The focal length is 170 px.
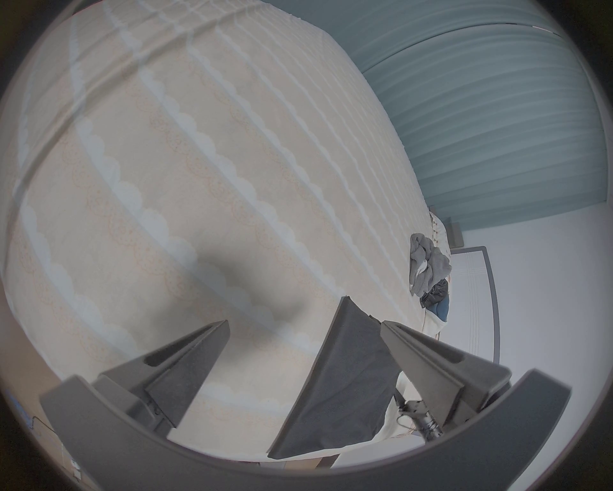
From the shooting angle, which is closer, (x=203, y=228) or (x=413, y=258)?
(x=203, y=228)

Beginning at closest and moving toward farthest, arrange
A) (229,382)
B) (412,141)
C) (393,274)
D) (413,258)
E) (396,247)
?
(229,382), (393,274), (396,247), (413,258), (412,141)

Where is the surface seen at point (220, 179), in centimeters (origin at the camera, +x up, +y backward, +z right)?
(5.7, -12.7, -7.3)

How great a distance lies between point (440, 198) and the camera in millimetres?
1281

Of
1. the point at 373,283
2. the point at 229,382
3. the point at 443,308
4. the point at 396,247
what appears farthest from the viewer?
the point at 443,308

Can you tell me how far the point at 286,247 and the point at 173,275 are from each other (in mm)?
103

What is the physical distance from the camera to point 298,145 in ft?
0.65

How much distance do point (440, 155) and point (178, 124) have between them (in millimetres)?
1619

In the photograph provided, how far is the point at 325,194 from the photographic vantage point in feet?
0.72

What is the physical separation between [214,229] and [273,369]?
0.454ft

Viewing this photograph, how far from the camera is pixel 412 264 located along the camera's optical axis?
1.516 ft

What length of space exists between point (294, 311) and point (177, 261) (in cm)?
11.5

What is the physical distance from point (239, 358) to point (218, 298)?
55 millimetres

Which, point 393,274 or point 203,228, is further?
point 393,274

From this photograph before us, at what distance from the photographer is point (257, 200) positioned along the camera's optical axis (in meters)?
0.15

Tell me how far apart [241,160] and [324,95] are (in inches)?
11.24

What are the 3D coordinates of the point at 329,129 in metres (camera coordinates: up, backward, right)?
(0.207, -0.257, 0.044)

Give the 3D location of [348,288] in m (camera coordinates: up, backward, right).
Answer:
(-0.060, -0.228, 0.062)

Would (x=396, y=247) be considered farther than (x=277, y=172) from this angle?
Yes

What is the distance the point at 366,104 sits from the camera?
488 millimetres

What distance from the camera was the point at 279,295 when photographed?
0.505 ft

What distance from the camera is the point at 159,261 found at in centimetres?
9.1

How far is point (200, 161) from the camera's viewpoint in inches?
4.54
